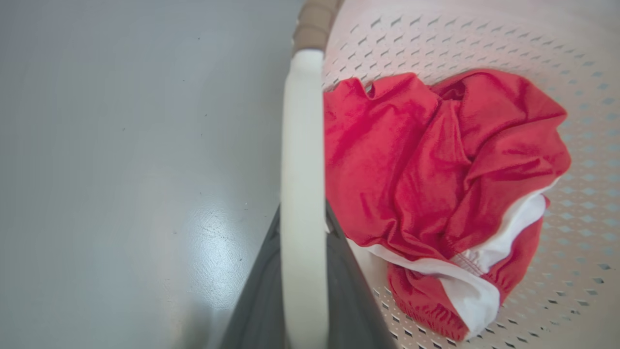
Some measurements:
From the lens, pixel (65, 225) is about 0.269 metres away.
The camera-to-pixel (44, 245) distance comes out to 0.265 metres.
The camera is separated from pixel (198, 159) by 0.288 metres.
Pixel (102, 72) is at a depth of 0.289 metres.
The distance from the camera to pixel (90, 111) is 0.284 metres.
